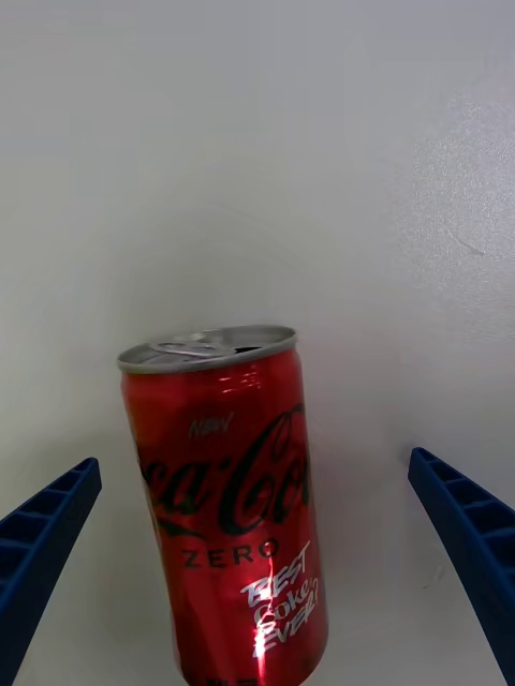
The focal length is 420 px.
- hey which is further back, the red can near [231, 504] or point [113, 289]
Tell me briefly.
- I'd go with point [113, 289].
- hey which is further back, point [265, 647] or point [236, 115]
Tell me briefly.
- I'd go with point [236, 115].
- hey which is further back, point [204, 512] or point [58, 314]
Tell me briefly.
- I'd go with point [58, 314].
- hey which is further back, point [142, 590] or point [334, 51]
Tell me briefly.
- I'd go with point [142, 590].
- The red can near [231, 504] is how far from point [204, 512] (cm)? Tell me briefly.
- About 0.7 centimetres.
